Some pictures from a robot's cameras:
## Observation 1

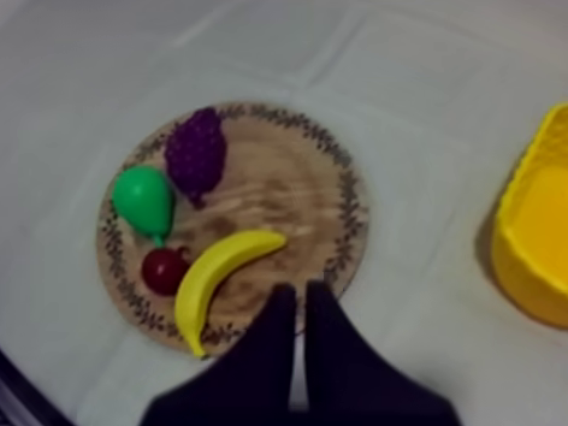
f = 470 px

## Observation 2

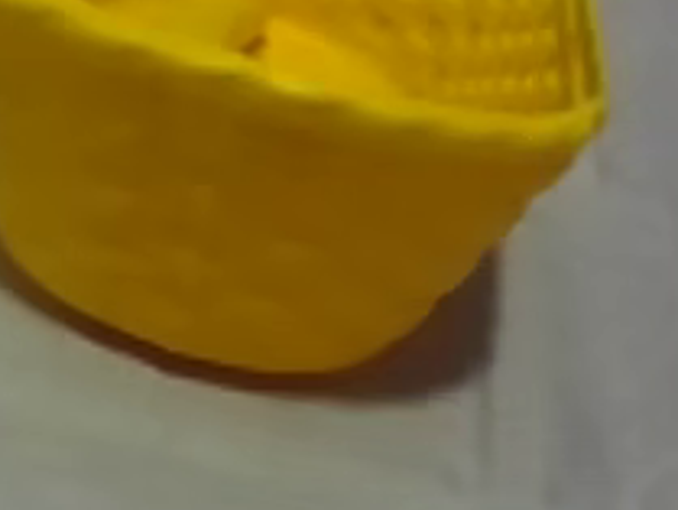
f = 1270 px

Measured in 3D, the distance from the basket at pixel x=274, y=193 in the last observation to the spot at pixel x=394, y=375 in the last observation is 10 cm.
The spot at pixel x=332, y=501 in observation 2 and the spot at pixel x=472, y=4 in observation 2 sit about 21 cm from each other.
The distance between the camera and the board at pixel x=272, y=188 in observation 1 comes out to 52 cm.
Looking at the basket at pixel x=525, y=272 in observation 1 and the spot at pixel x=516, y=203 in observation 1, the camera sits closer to the basket at pixel x=525, y=272 in observation 1.
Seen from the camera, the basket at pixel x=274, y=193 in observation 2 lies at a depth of 31 cm.
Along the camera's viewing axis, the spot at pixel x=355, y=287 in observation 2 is 33 cm out.
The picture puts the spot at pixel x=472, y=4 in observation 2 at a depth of 46 cm.
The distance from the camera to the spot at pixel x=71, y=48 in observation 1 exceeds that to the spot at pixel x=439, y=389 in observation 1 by 28 cm.
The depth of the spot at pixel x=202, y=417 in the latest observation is 35 cm.
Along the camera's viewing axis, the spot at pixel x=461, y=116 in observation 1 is 54 cm out.
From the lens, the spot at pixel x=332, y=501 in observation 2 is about 34 cm away.
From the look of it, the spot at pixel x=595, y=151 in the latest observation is 52 cm from the camera.
